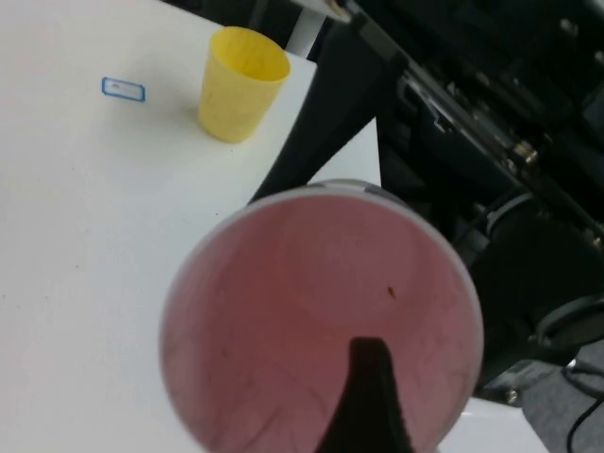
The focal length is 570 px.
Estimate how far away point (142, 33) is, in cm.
62.8
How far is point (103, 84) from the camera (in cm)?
54.1
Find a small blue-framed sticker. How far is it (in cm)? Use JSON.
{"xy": [111, 87], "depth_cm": 54.1}
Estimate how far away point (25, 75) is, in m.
0.510
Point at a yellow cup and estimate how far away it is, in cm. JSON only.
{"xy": [248, 65], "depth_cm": 53.5}
